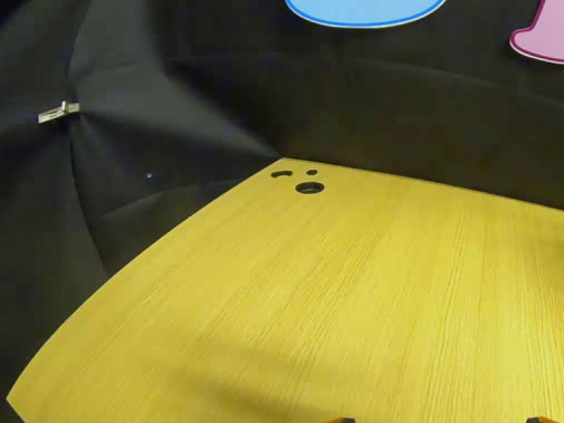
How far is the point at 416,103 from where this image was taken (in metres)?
0.566

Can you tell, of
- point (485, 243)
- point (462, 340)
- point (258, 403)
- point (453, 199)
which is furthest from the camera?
point (453, 199)

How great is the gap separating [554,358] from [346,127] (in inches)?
21.97

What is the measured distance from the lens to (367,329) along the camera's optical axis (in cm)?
34.0

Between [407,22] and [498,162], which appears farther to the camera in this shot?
[498,162]

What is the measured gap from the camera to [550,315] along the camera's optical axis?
31.2 centimetres

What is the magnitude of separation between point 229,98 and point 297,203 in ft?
0.994

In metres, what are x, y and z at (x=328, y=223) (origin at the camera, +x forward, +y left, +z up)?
(0.553, -0.073, -0.022)

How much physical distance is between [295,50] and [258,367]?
569mm

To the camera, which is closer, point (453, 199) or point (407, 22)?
point (407, 22)

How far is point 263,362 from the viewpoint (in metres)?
0.318

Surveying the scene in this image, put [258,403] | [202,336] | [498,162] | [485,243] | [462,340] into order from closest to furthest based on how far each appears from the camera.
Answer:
[258,403] < [462,340] < [202,336] < [485,243] < [498,162]

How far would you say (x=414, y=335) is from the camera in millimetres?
323

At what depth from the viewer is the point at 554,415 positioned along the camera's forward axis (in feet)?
0.636

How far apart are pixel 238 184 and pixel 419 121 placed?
0.374m

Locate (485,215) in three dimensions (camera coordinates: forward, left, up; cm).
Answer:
(55.0, -34.9, -0.1)

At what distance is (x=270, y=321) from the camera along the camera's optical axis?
1.207ft

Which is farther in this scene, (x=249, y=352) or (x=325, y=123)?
(x=325, y=123)

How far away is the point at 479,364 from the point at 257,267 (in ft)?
0.980

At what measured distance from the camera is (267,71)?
2.136ft

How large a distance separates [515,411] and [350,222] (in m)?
0.390

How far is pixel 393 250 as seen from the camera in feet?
1.539

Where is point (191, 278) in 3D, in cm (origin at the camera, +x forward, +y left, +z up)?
(45.4, 12.2, -8.9)
